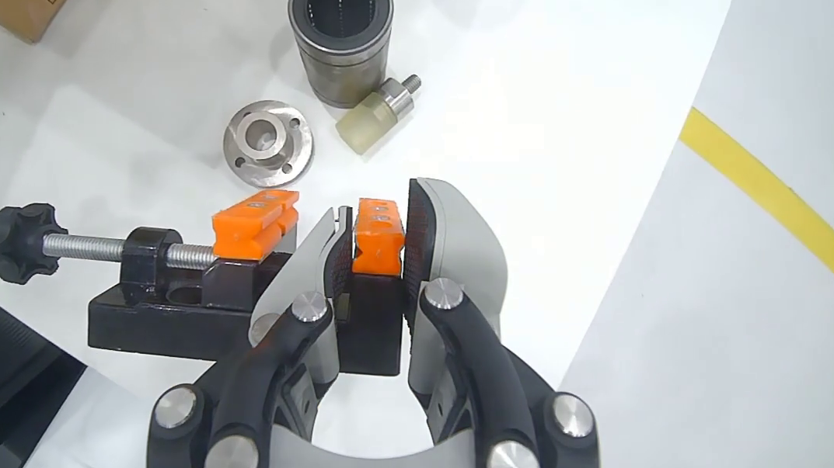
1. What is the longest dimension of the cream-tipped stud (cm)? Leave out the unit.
6.3
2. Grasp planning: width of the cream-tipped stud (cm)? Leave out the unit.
2.5
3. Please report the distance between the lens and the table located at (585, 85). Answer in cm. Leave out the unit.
26.3
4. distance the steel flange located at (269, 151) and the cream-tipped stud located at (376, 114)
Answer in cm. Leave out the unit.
6.8
